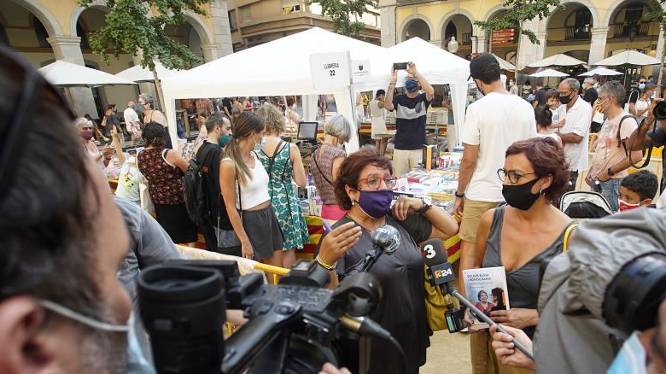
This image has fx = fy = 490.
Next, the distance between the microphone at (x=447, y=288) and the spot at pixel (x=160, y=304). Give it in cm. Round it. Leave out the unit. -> 60
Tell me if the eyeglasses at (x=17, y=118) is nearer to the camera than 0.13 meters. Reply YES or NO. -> NO.
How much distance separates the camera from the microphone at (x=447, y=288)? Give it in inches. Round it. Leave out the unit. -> 35
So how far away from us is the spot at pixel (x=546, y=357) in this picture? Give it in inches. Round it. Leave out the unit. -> 21
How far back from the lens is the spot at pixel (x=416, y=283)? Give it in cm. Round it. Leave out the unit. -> 96
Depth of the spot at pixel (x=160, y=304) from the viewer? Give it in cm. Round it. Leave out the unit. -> 35
